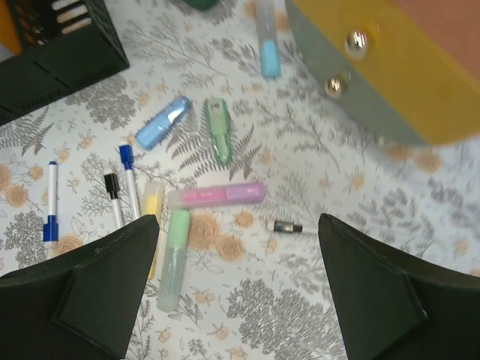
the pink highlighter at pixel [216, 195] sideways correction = Left by 0.03 metres
